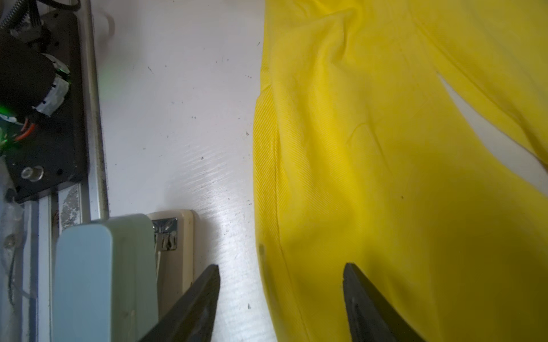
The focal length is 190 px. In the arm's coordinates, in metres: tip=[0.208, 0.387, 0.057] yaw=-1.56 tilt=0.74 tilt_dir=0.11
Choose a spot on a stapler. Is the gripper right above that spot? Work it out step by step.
Stapler: at (103, 278)
Spot straight below the gripper: (282, 260)
Error right in the image ~ -0.082 m
Error up in the image ~ 0.000 m
Image right, in the arm's axes = (cos(yaw), sin(yaw)) = (cos(-1.56), sin(-1.56)) = (0.011, -1.000)
Image up, in the arm's axes = (-sin(yaw), cos(yaw)) = (1.000, 0.011)
Move = error right * image right + error up * image up = -0.082 * (0.011, -1.000) + 0.000 * (1.000, 0.011) = (-0.001, 0.082) m
Target = tip + move = (0.208, 0.387) + (-0.001, 0.082) = (0.207, 0.469) m
Length of the move = sqrt((-0.001)**2 + 0.082**2) = 0.082 m
Lined up (within 0.02 m)? 0.082 >= 0.02, so no
